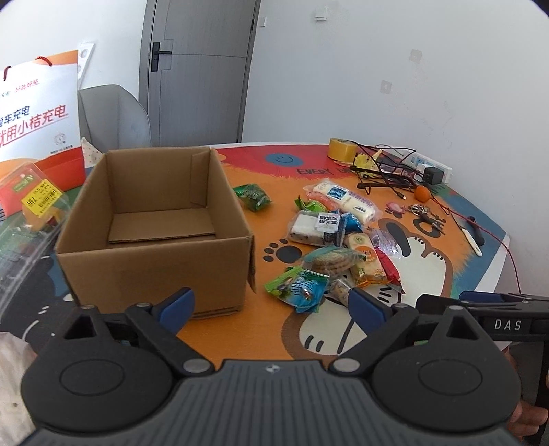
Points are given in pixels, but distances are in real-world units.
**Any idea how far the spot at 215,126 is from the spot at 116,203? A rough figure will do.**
around 1.9 meters

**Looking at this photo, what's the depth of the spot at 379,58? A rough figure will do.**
around 0.8 meters

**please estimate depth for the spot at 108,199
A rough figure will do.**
around 0.3 meters

